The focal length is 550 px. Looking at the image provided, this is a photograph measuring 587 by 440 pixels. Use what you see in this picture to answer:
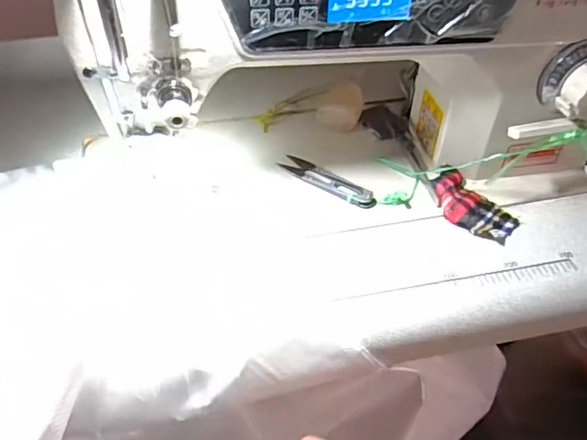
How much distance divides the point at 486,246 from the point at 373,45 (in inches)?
7.16

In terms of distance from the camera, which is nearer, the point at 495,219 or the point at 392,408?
the point at 495,219

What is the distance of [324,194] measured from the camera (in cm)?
47.8

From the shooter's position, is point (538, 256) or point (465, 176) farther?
point (465, 176)

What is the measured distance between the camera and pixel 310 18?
0.355m

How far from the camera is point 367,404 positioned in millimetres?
515

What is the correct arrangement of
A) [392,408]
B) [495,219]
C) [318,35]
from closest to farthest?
[318,35]
[495,219]
[392,408]

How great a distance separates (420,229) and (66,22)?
29.9 centimetres

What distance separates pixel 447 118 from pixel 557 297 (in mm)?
167

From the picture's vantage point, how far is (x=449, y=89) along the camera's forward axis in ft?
1.472

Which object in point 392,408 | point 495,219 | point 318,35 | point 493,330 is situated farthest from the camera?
point 392,408

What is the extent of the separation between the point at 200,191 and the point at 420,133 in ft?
0.694

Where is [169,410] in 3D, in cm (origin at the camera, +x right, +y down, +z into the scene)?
(-8.3, 12.8, 36.5)

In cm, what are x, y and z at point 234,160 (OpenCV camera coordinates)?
(-5.5, -5.6, 50.8)

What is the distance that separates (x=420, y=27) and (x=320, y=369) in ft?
0.803

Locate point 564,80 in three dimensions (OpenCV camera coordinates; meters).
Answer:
(0.205, -0.106, 0.413)

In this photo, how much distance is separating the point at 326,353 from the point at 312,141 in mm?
224

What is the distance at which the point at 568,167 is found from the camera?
500 millimetres

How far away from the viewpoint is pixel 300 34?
0.360m

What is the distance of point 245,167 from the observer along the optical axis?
50.3 cm

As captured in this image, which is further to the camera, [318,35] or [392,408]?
[392,408]

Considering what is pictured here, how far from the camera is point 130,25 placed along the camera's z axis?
34.6cm

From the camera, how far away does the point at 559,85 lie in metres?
0.416
